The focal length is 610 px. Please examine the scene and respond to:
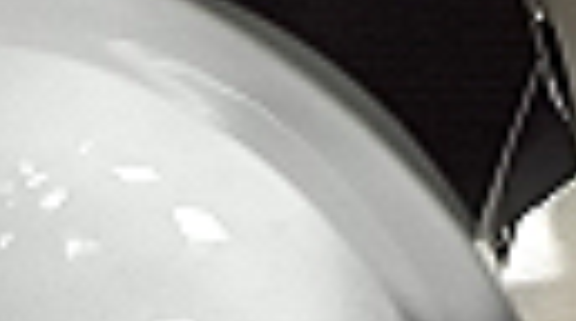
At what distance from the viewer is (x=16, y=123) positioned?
179mm

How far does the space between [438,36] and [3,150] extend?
1.030 feet

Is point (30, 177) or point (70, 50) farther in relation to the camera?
point (30, 177)

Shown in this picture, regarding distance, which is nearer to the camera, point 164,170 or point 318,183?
point 318,183

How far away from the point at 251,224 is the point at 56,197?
2.25 inches

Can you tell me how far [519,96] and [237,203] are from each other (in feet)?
0.916

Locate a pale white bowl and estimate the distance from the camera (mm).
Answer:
[77, 217], 184 mm

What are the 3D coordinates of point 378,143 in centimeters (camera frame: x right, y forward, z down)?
(2.0, 12.9, -0.4)

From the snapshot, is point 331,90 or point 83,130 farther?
point 83,130

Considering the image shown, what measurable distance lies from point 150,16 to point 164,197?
0.063 meters

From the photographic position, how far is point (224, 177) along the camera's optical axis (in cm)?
17.5

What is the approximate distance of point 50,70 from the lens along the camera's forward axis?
0.564 feet

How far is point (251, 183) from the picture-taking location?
17.4 centimetres

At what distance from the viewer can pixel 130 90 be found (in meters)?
0.174

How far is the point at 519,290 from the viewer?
0.696 metres

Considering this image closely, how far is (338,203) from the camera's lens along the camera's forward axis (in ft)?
0.435

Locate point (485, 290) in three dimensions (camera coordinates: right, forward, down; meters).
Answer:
(0.041, 0.123, 0.027)

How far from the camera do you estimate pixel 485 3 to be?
0.406 meters
